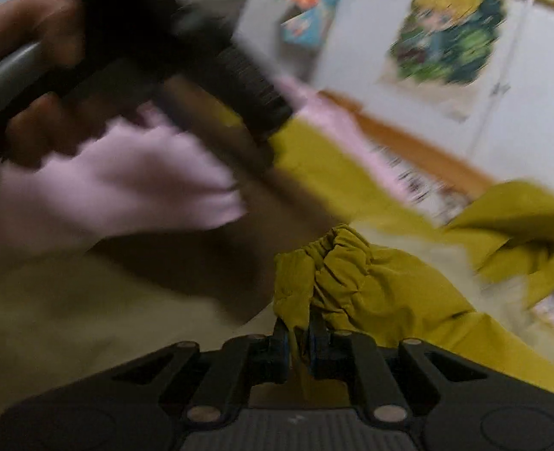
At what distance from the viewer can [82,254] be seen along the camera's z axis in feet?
0.704

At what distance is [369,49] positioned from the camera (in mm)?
735

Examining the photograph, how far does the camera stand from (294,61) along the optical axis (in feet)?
3.032

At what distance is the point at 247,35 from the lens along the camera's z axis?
3.514 ft

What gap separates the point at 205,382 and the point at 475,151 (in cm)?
72.5

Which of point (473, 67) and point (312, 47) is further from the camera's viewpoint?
point (312, 47)

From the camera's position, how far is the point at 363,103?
30.57 inches

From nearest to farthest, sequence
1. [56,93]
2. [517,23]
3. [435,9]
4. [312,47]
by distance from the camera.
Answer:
[56,93] < [517,23] < [435,9] < [312,47]

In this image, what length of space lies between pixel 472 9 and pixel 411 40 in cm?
18.8

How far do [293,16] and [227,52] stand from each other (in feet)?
3.330

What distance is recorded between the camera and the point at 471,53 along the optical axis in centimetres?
54.8

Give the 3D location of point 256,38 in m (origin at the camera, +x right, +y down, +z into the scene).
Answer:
(-0.091, -0.703, 1.041)

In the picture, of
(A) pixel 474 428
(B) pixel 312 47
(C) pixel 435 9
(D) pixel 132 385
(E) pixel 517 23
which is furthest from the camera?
(B) pixel 312 47

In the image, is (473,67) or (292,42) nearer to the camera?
(473,67)

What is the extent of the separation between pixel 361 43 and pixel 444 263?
0.675m

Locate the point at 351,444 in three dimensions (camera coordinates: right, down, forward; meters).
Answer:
(0.012, 0.037, 0.043)

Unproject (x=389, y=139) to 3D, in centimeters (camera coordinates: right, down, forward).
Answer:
(25.3, -19.9, 66.8)

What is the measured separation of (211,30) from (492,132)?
2.219 ft

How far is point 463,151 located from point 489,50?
0.848 feet

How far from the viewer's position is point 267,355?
9.2cm

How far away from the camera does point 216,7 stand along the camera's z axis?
1.195m

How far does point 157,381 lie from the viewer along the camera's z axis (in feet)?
0.211

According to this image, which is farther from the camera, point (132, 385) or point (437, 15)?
point (437, 15)
